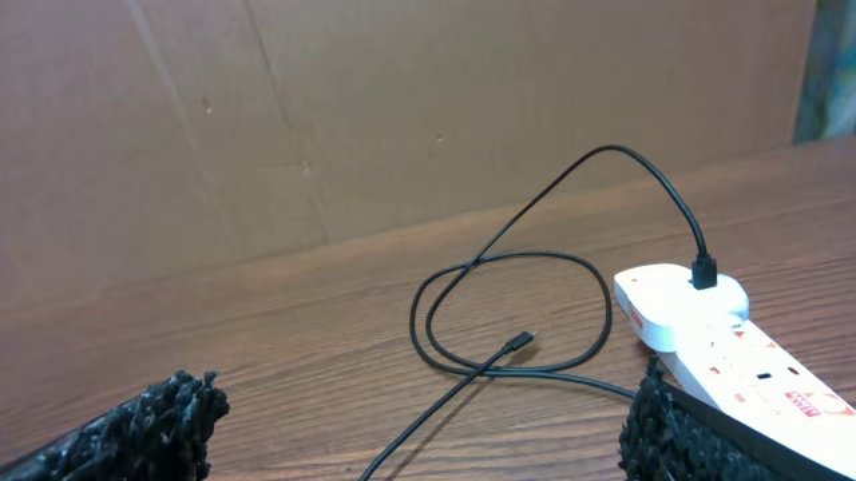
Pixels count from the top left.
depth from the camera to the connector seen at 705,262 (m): 0.281
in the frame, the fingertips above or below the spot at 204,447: above
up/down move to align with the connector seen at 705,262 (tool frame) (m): down by 0.060
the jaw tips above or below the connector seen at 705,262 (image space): below
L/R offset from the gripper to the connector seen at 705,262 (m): right by 0.182
